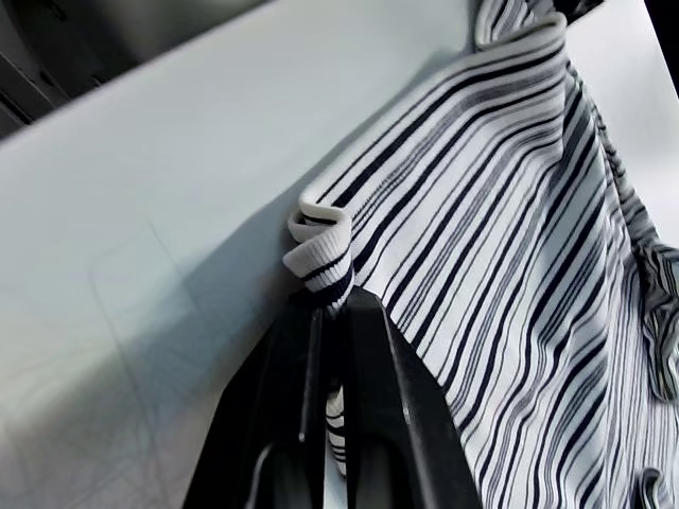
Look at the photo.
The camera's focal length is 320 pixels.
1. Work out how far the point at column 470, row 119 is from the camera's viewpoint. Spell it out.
Fourteen centimetres.
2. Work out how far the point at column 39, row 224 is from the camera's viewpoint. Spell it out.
Seven centimetres.
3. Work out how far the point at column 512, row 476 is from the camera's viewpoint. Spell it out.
Thirteen centimetres.
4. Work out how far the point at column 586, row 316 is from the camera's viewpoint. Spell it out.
Seventeen centimetres.
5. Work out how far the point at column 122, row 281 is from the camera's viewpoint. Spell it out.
Seven centimetres.
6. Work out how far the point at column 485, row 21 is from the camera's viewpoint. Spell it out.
Sixteen centimetres.
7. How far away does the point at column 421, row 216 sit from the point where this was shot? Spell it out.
Twelve centimetres.
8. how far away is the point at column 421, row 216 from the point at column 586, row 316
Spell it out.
Twelve centimetres.
